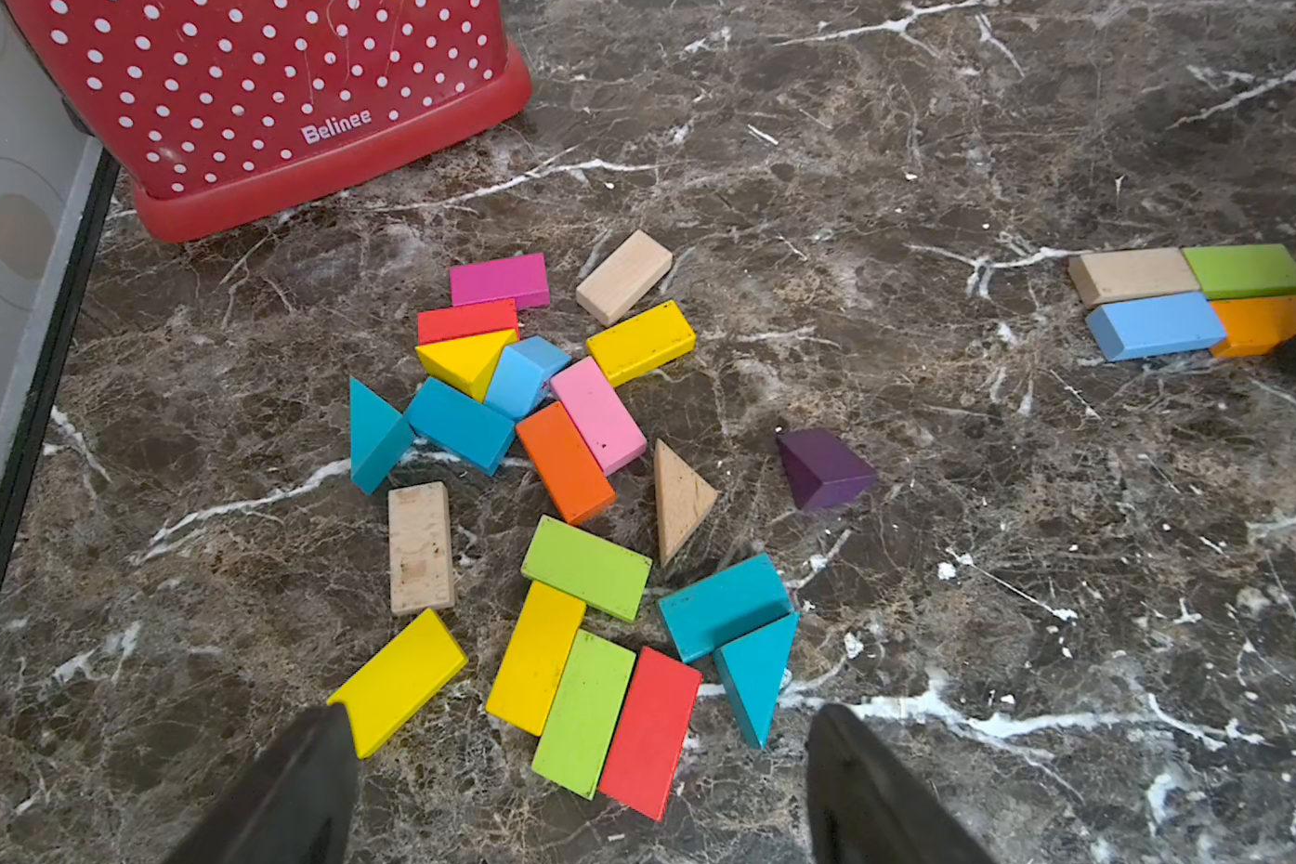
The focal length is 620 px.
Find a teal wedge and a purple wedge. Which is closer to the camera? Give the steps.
Teal wedge: pixel (754, 668), depth ≈ 27.6 cm
Purple wedge: pixel (822, 464), depth ≈ 31.4 cm
Comparison: 27.6 < 31.4
Closer: teal wedge
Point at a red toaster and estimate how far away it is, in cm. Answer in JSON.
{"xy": [267, 22], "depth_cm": 33.6}
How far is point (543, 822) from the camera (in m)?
0.280
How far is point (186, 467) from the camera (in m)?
0.360
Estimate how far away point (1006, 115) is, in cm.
45.0
